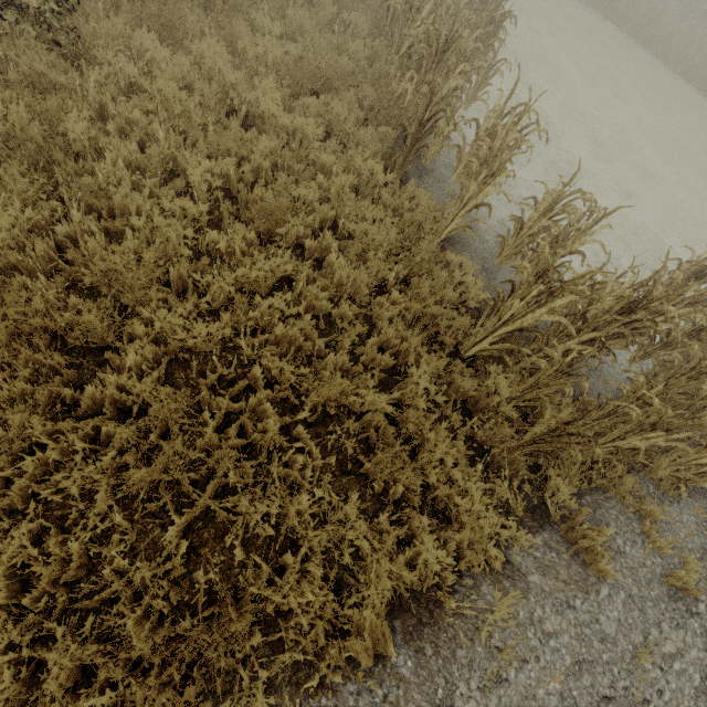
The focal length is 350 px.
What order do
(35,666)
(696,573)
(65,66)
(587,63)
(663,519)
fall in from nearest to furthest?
(35,666), (696,573), (663,519), (65,66), (587,63)

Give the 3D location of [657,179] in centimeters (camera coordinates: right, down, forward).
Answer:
(1120, -640, 1301)

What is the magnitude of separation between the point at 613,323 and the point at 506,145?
11.2 feet

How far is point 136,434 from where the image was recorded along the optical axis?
10.2 ft

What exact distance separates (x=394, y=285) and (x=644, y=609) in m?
4.58

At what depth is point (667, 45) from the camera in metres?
24.4

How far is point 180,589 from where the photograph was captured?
2.82m

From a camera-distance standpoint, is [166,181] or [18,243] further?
[166,181]

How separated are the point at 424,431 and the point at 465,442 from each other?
1.04 meters

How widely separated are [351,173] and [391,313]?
267 cm

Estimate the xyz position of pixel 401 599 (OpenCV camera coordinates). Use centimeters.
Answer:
(44, 224, 323)

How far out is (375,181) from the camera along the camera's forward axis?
5.50 m

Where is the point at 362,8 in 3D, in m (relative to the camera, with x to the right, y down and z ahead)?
(0.24, -8.68, 8.89)

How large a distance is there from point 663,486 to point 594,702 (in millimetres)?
2662

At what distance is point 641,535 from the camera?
3996mm

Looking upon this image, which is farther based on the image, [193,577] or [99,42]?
[99,42]

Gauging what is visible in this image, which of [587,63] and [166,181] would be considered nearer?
[166,181]

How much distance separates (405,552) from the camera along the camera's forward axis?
3.31m

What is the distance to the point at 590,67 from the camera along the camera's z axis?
17891mm

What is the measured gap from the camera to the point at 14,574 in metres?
2.51

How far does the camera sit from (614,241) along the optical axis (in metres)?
8.97

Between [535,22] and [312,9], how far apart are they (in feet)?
55.4

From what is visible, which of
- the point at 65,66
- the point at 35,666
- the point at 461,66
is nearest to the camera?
the point at 35,666
